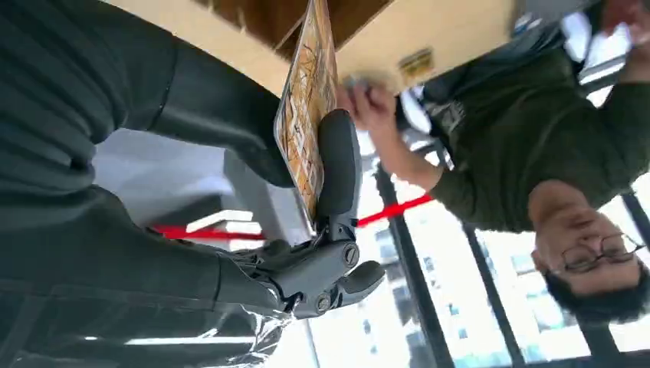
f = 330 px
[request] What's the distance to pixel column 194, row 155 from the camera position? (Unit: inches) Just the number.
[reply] 91
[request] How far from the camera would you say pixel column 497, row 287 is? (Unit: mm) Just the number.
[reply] 2904
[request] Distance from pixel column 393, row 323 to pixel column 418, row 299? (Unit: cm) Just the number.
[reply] 40
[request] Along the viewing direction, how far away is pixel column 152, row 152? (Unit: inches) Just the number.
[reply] 83
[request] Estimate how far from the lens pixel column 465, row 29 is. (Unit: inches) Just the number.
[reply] 20
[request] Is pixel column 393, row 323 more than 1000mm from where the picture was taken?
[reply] Yes.
